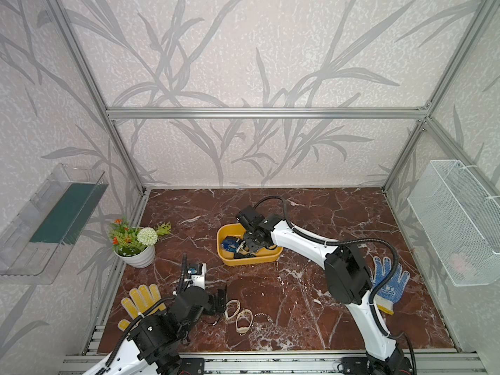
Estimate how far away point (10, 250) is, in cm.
60.8
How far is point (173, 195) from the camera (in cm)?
121.8
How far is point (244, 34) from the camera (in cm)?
78.8
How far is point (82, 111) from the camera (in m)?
0.861
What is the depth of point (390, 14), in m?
0.754
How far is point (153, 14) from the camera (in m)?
0.748
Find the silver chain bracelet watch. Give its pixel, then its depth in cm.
(269, 318), 84.4 cm
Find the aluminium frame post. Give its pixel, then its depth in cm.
(63, 19), 73.1 cm
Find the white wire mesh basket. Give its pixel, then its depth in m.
(465, 241), 0.799 m
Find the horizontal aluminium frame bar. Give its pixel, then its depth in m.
(397, 113), 0.956 m
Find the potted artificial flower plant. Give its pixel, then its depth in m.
(136, 247), 0.901 m
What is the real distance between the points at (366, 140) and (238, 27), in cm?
65.7
